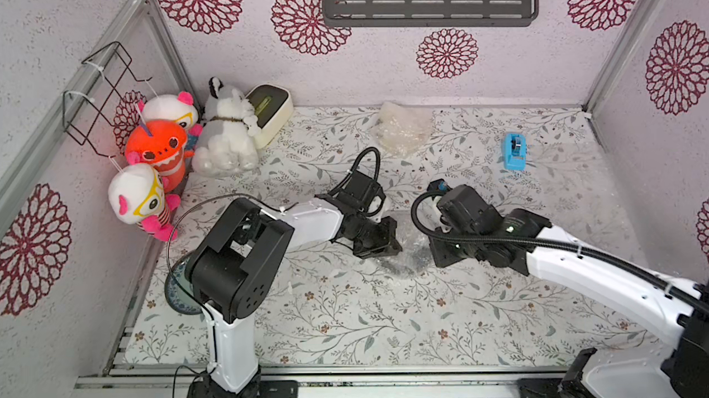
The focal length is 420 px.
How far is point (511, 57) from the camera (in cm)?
116.5
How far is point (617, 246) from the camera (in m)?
0.959
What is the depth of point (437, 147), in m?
1.151
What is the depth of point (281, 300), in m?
0.883
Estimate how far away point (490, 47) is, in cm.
113.4
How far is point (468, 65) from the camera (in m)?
1.186
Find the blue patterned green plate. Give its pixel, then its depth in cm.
(182, 292), 50.8 cm
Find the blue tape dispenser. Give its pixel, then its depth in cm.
(515, 145), 109.8 cm
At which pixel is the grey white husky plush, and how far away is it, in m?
(230, 124), 1.025 m
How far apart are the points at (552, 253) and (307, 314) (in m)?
0.540
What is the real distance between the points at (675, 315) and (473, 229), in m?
0.256
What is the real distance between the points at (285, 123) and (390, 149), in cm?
31.5
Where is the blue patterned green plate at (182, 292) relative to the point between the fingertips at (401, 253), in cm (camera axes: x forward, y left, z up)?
-42.1, 29.4, 5.8
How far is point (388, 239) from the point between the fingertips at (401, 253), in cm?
11.0
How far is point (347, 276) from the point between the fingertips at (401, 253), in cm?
13.1
